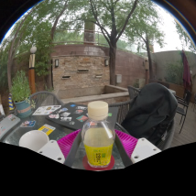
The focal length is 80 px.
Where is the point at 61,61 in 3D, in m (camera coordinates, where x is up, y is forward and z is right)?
(1.464, 2.760, -1.463)

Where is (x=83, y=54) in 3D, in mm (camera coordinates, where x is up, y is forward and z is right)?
(1871, 3044, -612)

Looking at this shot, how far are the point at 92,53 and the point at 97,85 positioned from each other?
1498 mm

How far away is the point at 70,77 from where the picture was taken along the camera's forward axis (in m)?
3.057

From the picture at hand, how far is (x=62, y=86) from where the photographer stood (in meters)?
3.023

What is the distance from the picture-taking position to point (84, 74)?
3265 millimetres

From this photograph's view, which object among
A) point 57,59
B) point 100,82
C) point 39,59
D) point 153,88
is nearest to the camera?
point 153,88

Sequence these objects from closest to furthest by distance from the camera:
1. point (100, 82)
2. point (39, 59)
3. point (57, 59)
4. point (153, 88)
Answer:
point (153, 88) → point (39, 59) → point (57, 59) → point (100, 82)

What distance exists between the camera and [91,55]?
124.09 inches

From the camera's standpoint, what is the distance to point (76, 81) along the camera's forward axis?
10.491 ft

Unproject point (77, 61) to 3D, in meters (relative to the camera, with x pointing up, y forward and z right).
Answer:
(1.505, 3.015, -0.858)

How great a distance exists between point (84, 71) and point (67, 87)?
38.45 inches

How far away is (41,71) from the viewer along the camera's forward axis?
2.100 m

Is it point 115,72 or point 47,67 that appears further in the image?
point 115,72

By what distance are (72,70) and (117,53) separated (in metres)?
2.309

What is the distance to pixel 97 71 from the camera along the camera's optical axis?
344.9 cm

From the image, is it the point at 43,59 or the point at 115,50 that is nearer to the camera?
the point at 43,59

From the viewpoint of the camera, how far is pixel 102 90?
3.714 meters

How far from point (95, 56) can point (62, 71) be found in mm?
1590

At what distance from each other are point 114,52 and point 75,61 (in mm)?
1881

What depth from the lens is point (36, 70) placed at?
6.461ft

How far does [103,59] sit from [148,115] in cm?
356.6

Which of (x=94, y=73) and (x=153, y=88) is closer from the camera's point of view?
(x=153, y=88)
